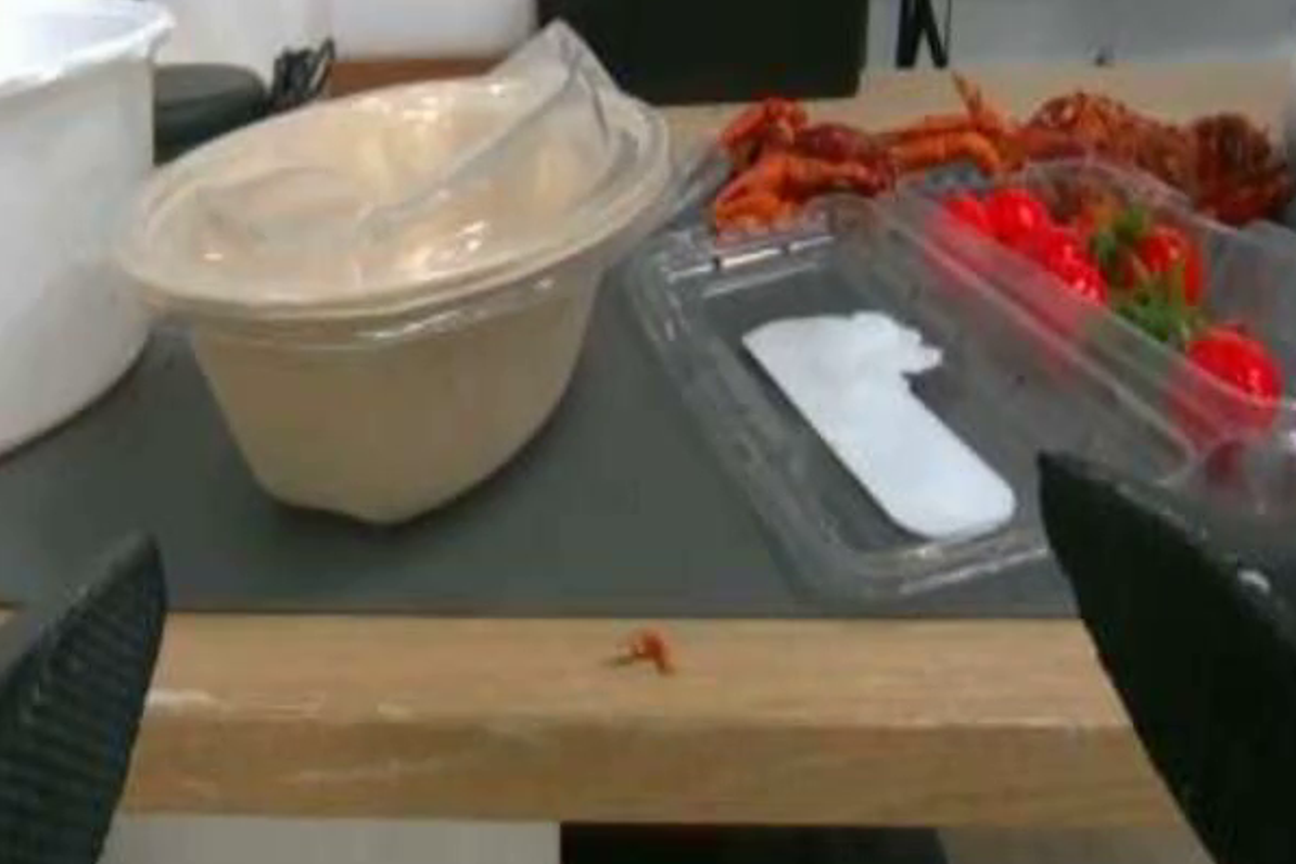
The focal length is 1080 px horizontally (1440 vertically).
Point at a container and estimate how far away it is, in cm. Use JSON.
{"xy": [374, 261], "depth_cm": 23.6}
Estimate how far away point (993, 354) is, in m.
0.342
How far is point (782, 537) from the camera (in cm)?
27.5
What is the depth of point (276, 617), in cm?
26.2
